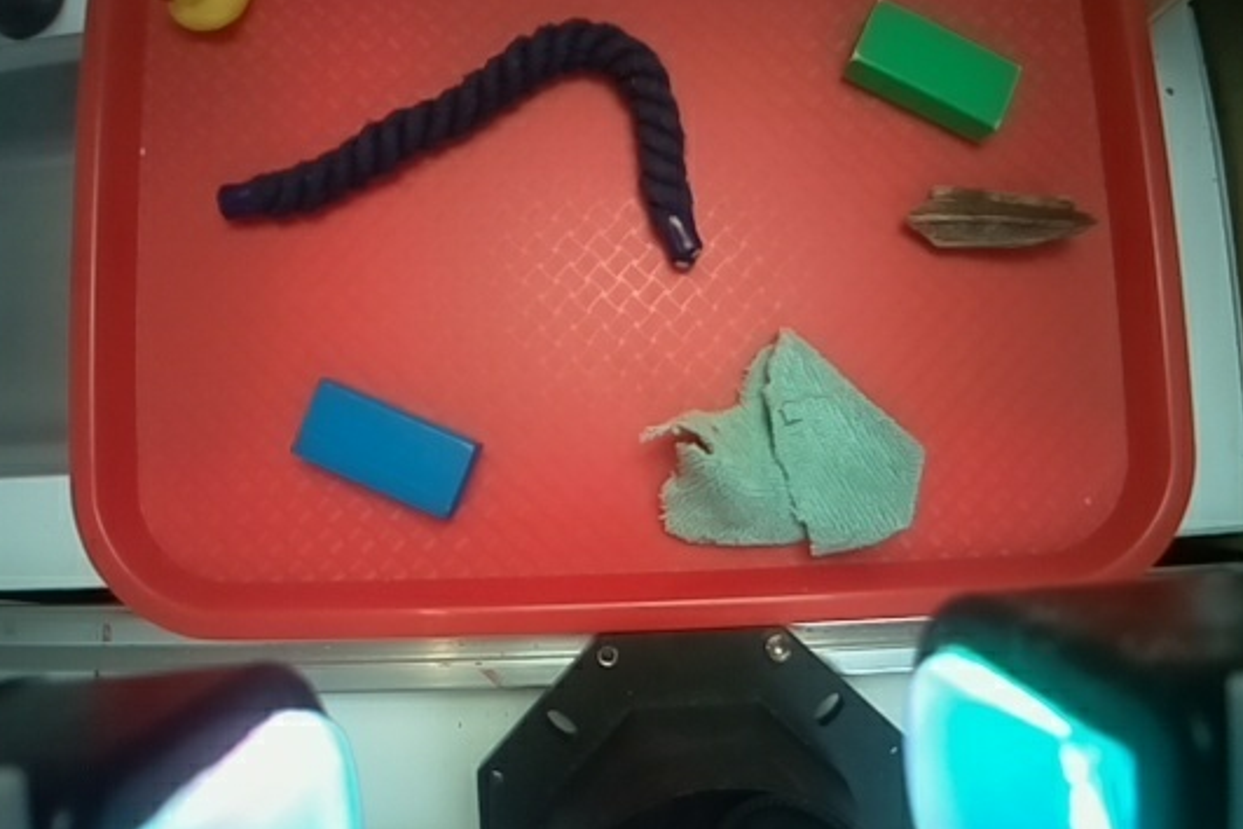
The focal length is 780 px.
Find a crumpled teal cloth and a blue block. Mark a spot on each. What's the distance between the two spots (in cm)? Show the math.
Crumpled teal cloth: at (787, 455), depth ≈ 27.6 cm
Blue block: at (389, 443), depth ≈ 27.1 cm
Offset across the image ≈ 14.1 cm
Depth offset = 27.6 - 27.1 = 0.5 cm
Distance = √(offset across the image² + depth offset²) = √(14.1² + 0.5²) = 14.1 cm
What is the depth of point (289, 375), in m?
0.283
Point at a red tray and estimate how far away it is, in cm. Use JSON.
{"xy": [115, 216], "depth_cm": 27.7}
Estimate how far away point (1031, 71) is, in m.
0.295
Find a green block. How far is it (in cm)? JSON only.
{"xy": [935, 64], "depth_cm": 28.4}
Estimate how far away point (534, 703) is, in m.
0.279
